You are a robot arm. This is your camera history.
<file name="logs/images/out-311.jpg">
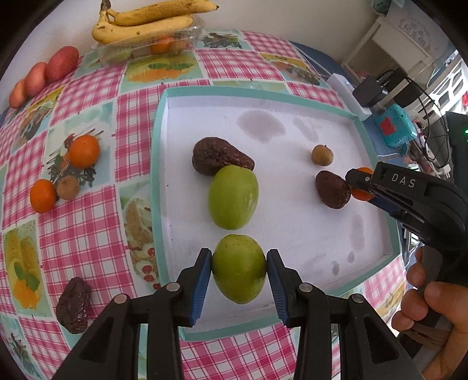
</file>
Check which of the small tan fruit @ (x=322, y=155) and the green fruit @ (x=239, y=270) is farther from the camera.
the small tan fruit

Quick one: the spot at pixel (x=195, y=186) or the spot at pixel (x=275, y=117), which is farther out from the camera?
the spot at pixel (x=275, y=117)

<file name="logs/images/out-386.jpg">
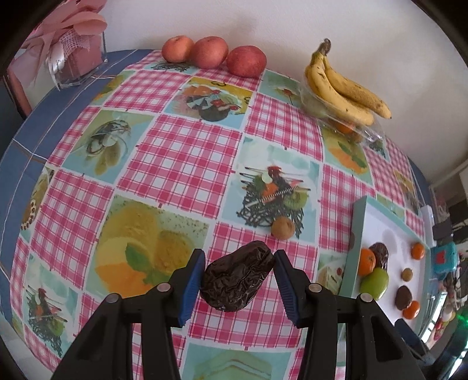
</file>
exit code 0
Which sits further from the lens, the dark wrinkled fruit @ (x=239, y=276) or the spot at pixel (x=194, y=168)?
the spot at pixel (x=194, y=168)

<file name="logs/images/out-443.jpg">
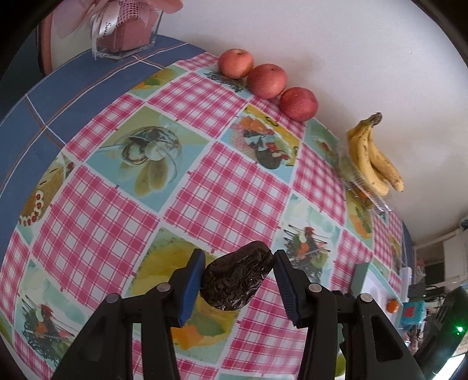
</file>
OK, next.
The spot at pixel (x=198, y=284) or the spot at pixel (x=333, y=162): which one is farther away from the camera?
the spot at pixel (x=333, y=162)

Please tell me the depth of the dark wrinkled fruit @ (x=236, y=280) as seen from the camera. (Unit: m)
about 0.095 m

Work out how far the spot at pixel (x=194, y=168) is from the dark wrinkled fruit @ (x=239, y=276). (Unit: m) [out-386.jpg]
about 0.139 m

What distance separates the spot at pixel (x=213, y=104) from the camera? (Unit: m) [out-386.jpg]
about 0.234 m

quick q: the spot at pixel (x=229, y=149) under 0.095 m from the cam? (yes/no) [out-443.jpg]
no

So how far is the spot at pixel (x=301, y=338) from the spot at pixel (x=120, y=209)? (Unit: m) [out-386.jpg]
about 0.242 m

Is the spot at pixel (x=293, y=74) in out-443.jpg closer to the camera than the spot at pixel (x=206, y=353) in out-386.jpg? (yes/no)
no

